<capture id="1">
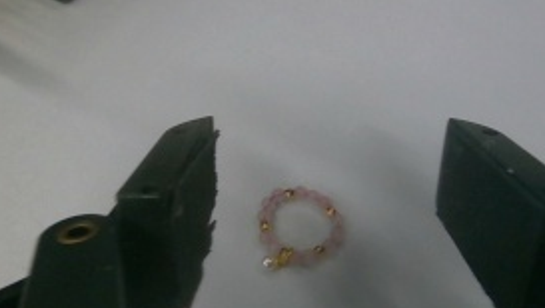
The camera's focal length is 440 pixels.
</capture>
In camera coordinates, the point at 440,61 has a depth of 6.8 inches.
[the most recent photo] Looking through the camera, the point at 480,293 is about 5.1 inches away.
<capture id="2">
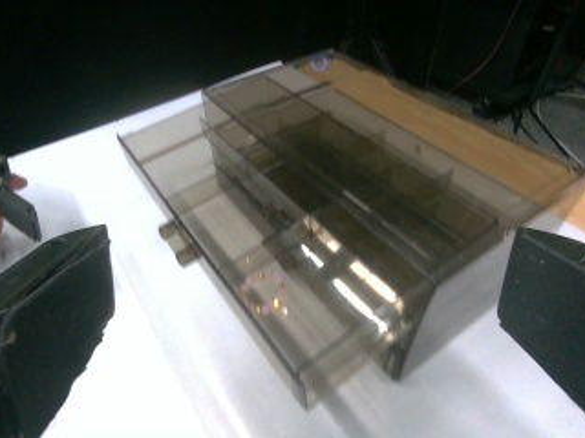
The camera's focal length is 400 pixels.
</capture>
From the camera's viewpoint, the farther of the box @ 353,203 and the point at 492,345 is the point at 492,345.
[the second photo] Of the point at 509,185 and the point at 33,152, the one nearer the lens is the point at 509,185.
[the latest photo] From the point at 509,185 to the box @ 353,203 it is 4.6 inches.
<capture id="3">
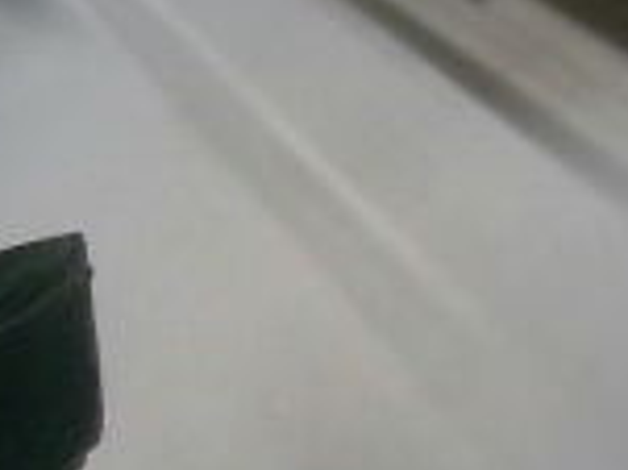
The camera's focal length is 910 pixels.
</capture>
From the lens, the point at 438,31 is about 11.3 inches away.
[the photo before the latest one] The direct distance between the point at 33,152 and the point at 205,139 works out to 9.9 inches.
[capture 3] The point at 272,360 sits 8.5 inches from the camera.
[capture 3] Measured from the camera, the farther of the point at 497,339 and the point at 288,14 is the point at 288,14.
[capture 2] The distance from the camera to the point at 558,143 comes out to 59.5 inches.
